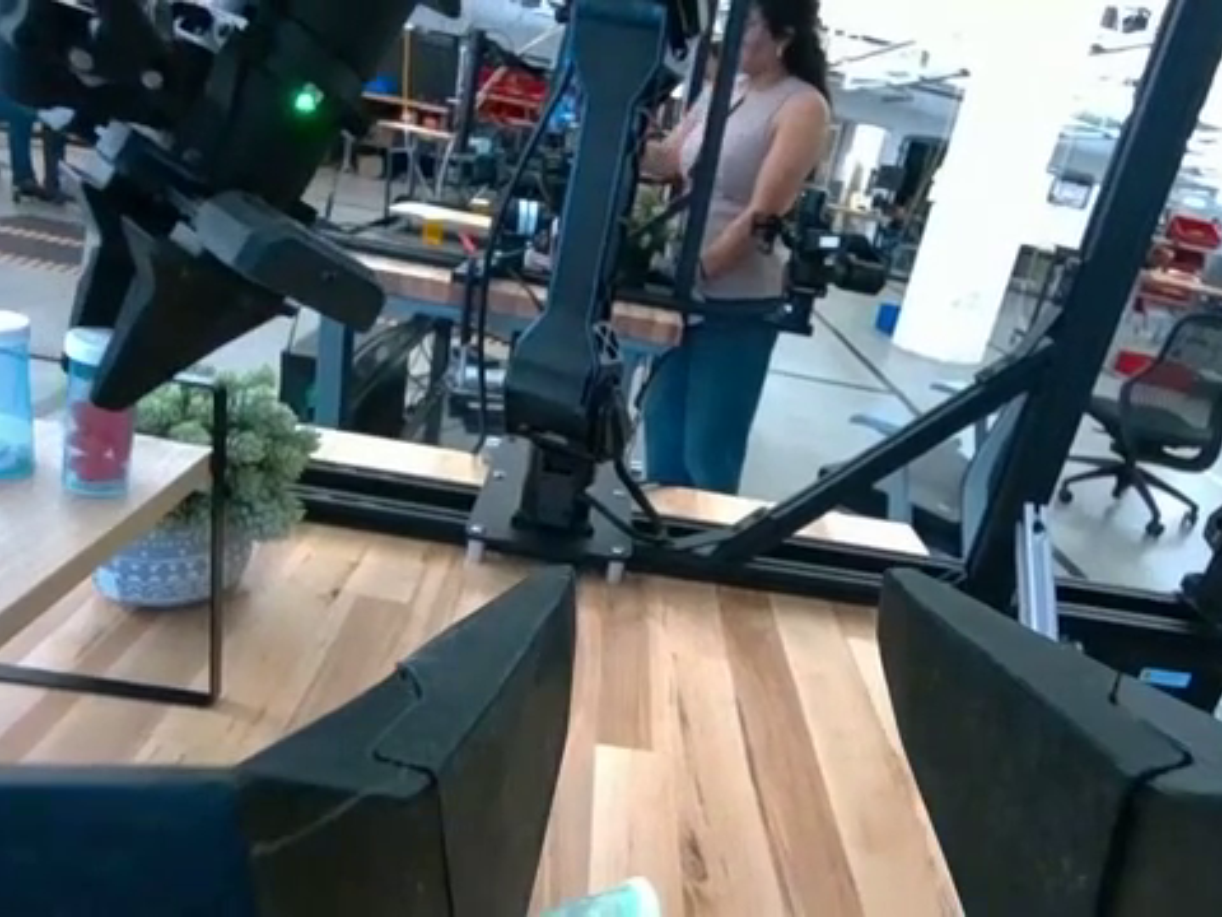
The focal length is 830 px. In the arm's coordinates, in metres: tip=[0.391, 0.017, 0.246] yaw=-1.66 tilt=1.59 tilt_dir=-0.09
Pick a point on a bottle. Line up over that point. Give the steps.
Bottle: pixel (98, 431)
Where the gripper would land: below the picture
Offset right in the picture ≈ -0.219 m
Offset up in the picture ≈ 0.203 m
Picture right, in the arm's axes = (cos(yaw), sin(yaw)) = (cos(-1.66), sin(-1.66)) = (-0.089, -0.996)
Picture up, in the arm's axes = (-sin(yaw), cos(yaw)) = (0.996, -0.089)
Move = offset right × picture right + offset up × picture up = -0.219 × (-0.089, -0.996) + 0.203 × (0.996, -0.089) = (0.222, 0.200) m
Goal = tip + move = (0.391, 0.017) + (0.222, 0.200) = (0.613, 0.217) m
Distance to move = √(0.222² + 0.200²) = 0.299 m
Lined up to begin with (within 0.02 m)? 0.299 ≥ 0.02, so no
